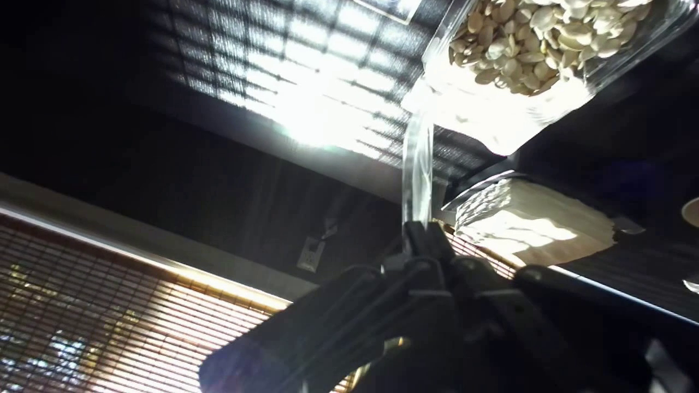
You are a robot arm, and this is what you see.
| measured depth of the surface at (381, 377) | 0.085 m |
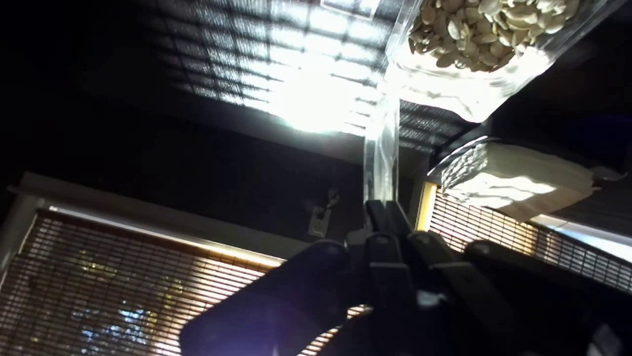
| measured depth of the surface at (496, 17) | 0.326 m |
